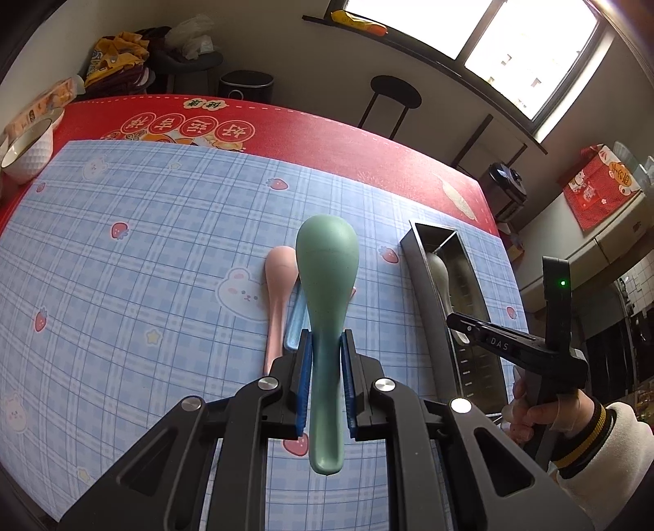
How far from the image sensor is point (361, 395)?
0.072 m

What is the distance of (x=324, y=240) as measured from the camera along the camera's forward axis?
124 millimetres

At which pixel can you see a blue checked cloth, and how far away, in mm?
(143, 245), 228 mm

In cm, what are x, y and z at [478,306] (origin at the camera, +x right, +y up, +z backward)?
(20.6, -4.7, -29.1)

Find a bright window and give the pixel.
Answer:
(531, 45)

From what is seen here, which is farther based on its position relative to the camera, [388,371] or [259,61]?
[259,61]

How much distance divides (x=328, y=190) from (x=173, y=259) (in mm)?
231

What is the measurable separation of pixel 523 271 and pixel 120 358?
1966 millimetres

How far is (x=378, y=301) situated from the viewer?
11.21 inches

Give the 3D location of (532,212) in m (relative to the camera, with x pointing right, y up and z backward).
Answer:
(1.600, 0.459, -1.404)

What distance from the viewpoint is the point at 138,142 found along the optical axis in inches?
11.70

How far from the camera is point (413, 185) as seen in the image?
433 millimetres

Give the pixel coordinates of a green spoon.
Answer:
(327, 286)

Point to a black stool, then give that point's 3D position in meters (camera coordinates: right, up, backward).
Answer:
[396,88], at (0.316, 0.805, -0.860)

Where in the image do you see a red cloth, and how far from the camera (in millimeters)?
(286, 127), 414 millimeters

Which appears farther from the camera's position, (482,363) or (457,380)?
(482,363)

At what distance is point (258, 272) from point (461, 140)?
138.2 cm

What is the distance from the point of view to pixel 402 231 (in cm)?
35.7

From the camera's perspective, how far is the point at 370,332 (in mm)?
262

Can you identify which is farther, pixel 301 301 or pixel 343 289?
pixel 301 301

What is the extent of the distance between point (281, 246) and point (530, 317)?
2109 millimetres

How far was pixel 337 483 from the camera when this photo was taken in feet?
0.567

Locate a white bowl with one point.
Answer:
(29, 151)
